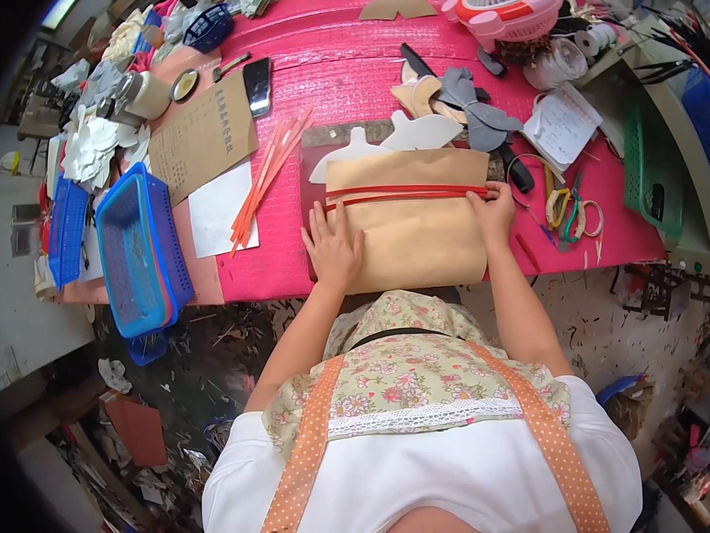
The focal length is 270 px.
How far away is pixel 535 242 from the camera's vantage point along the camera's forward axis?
19.37 inches

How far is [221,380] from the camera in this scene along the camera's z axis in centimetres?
160.4

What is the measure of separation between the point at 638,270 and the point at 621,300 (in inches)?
10.10

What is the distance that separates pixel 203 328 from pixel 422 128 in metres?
1.724

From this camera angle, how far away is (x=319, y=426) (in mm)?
190

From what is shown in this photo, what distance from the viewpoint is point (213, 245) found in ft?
1.907

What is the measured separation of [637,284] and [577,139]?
5.069ft

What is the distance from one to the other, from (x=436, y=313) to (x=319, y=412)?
0.990ft

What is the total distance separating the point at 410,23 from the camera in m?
0.443

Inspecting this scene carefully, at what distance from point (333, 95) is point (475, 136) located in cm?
30.7

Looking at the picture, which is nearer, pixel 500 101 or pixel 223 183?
pixel 500 101

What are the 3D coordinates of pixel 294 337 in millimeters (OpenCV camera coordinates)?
(-93, 107, 400)

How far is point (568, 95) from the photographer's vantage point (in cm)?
39.6

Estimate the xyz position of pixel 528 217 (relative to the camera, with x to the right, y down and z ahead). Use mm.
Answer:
(363, -103, 485)

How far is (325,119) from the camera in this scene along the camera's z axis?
510mm

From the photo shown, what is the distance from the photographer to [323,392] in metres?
0.231

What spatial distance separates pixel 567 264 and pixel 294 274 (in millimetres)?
613

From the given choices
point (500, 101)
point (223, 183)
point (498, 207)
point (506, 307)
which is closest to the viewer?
point (506, 307)

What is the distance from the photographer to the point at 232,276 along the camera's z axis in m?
0.588

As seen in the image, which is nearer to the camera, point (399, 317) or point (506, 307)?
point (506, 307)

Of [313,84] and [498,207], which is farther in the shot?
[313,84]

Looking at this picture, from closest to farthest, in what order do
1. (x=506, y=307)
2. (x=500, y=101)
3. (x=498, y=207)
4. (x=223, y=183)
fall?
(x=506, y=307), (x=498, y=207), (x=500, y=101), (x=223, y=183)

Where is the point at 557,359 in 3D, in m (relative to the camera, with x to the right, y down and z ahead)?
(0.267, 0.128, 0.275)
